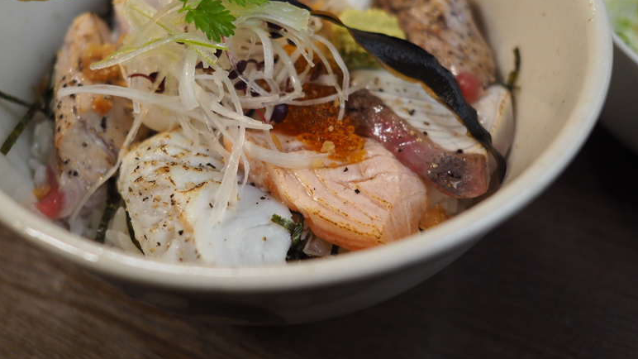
A straight line from the seared salmon slice near (349, 196) to the seafood rice bowl near (265, 74) would be 4 centimeters long.
